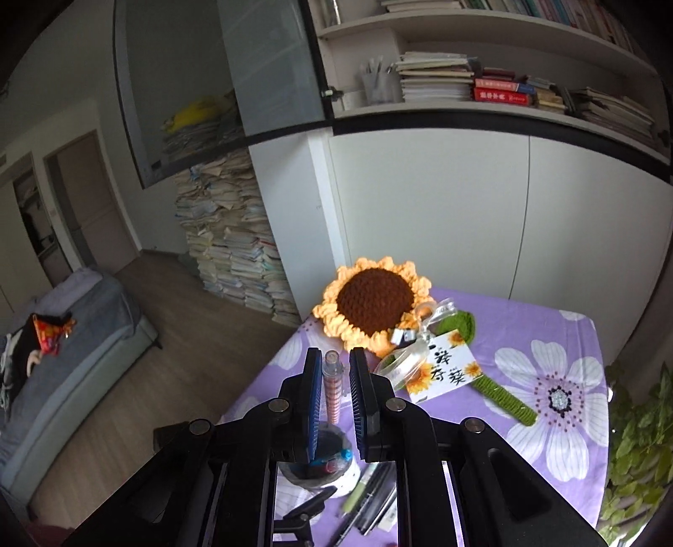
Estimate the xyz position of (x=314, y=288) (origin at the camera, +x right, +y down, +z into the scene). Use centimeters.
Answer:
(-7.0, 0.0, 93.0)

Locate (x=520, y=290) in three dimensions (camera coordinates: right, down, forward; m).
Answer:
(0.527, 0.007, 0.601)

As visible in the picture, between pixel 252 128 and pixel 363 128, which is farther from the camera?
pixel 363 128

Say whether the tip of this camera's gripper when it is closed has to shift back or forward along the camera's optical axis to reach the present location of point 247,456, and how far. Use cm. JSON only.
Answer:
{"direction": "back", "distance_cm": 7.4}

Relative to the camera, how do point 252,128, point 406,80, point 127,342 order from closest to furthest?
point 252,128, point 406,80, point 127,342

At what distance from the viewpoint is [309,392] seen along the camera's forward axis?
0.089 meters

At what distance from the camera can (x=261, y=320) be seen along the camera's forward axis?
1.341 meters

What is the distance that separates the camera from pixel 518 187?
460 millimetres

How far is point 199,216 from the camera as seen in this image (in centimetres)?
119.8

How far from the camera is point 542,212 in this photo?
0.454 meters

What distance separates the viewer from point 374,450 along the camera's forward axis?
6.8 cm

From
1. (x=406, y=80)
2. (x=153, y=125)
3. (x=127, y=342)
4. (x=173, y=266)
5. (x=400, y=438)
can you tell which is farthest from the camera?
(x=173, y=266)

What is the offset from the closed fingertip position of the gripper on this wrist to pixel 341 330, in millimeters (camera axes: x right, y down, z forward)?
(10, 31, 280)

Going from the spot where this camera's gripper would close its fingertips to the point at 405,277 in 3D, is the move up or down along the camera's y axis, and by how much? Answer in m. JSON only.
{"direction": "up", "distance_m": 0.056}

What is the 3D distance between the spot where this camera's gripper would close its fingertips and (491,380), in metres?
0.284

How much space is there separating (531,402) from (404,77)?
0.733 metres

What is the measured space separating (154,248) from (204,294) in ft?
5.849

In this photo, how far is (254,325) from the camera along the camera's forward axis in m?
1.324

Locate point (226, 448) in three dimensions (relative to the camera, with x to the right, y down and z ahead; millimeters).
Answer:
(-33, 50, 64)

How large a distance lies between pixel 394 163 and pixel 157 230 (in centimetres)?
274.2

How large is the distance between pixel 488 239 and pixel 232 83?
2.274 ft

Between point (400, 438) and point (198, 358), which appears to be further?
point (198, 358)

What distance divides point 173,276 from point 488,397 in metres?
2.421

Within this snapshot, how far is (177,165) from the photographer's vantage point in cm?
32.9

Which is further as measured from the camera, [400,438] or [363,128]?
[363,128]

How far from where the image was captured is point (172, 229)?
2134 mm

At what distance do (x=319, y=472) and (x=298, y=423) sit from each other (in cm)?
16.4
